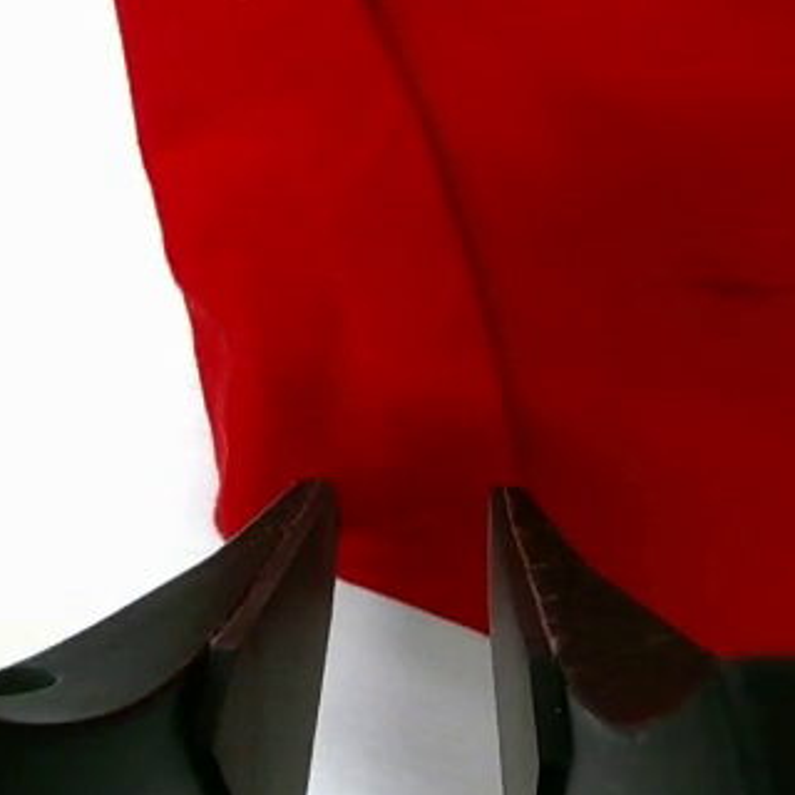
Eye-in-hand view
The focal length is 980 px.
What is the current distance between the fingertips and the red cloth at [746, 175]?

6.8 centimetres.

